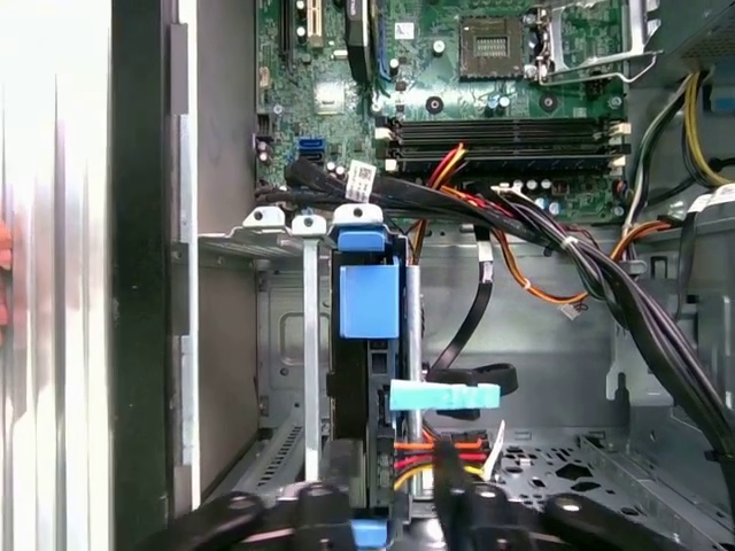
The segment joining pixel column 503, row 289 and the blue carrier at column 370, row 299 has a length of 0.180 metres.
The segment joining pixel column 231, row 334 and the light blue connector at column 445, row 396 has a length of 0.167 metres.
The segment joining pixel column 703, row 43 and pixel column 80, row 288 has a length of 0.426 metres.
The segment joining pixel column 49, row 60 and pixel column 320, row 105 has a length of 0.210 metres.
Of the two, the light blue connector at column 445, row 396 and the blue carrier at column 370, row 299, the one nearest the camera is the light blue connector.
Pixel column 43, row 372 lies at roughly 0.331 metres from the camera.
